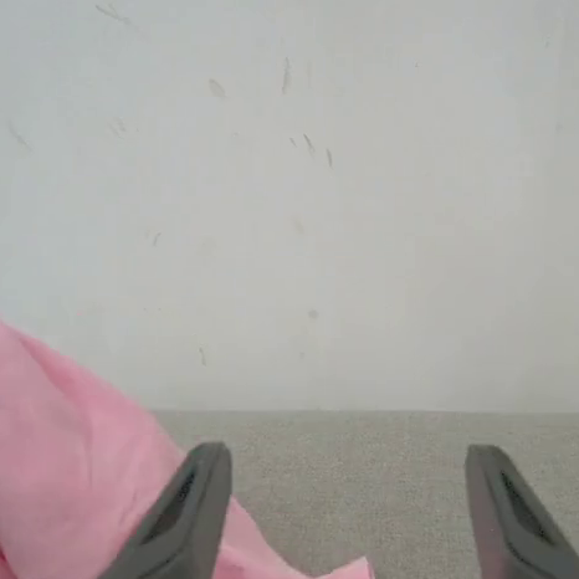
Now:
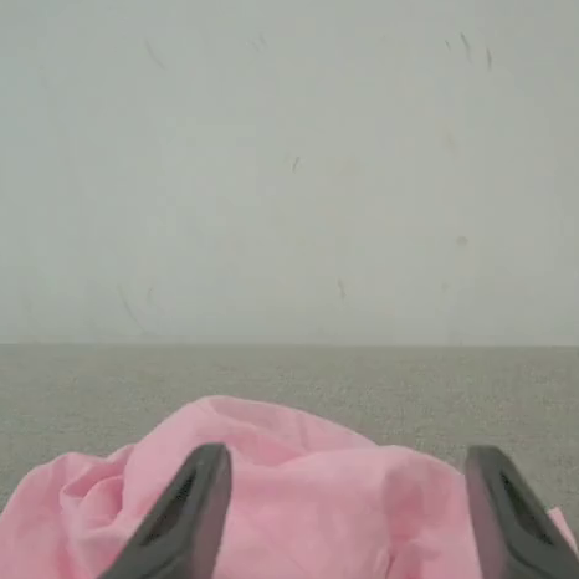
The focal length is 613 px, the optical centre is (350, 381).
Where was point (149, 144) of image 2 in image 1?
[11, 214]
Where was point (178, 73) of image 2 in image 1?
[41, 150]
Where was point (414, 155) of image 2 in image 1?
[268, 236]
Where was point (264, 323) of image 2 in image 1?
[126, 389]
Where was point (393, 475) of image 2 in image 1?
hidden
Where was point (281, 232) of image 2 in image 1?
[143, 302]
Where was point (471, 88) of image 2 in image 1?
[317, 181]
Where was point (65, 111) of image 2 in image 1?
out of view
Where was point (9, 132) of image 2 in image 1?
out of view
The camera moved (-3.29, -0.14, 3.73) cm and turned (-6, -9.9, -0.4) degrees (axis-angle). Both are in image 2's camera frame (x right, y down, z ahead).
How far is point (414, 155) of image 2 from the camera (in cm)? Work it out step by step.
Same point in image 1: (268, 236)
Lens distortion: small
Without the rotation = (268, 236) rotated by (6, 9.9, 0.4) degrees = (375, 167)
Disparity in x = 375 − 414 = -39 px
Pixels from centre = 375 − 350 = 25 px
Depth = (focal length × move right − pixels from centre × move ahead) ÷ disparity = (613 × (-3.29) − 25 × 3.73) ÷ (-39) = (-2016.77 − 93.25) ÷ (-39) = -2110.02 ÷ (-39) = 54.1 cm
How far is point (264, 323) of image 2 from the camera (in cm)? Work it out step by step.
Same point in image 1: (126, 389)
Lens distortion: small
Without the rotation = (126, 389) rotated by (6, 9.9, 0.4) degrees = (240, 324)
Disparity in x = 240 − 264 = -24 px
Pixels from centre = 240 − 350 = -110 px
Depth = (focal length × move right − pixels from centre × move ahead) ÷ disparity = (613 × (-3.29) − (-110) × 3.73) ÷ (-24) = (-2016.77 − (-410.3)) ÷ (-24) = -1606.47 ÷ (-24) = 66.9 cm
